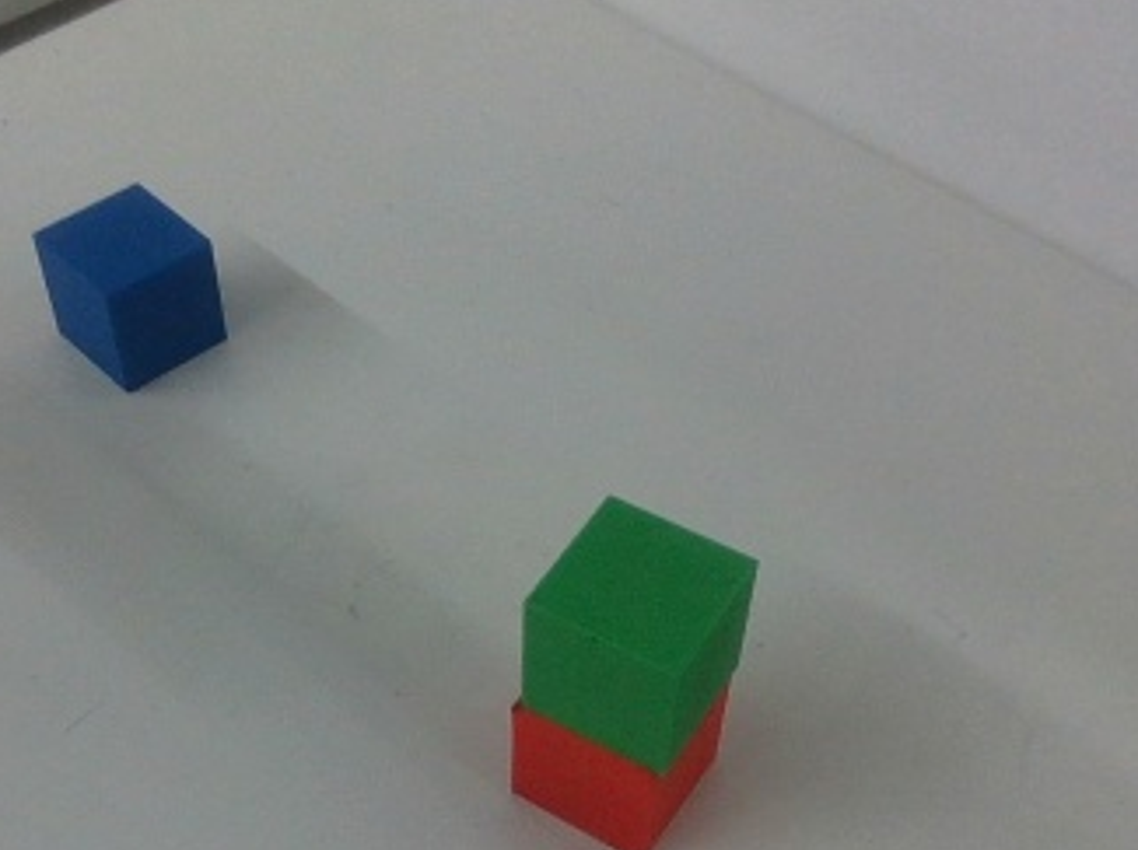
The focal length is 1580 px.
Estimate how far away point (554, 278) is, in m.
0.695
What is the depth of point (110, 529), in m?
0.589
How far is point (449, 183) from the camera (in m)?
0.736
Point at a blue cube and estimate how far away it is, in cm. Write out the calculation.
Location: (127, 285)
Opposite edges: (92, 202), (174, 365)
Apparent span = sqrt((174 - 92)^2 + (365 - 202)^2) = 182 px
Actual span ≈ 7.0 cm
Depth = focal length * actual span / apparent span = 1580 * 7.0 / 182 = 60.8 cm
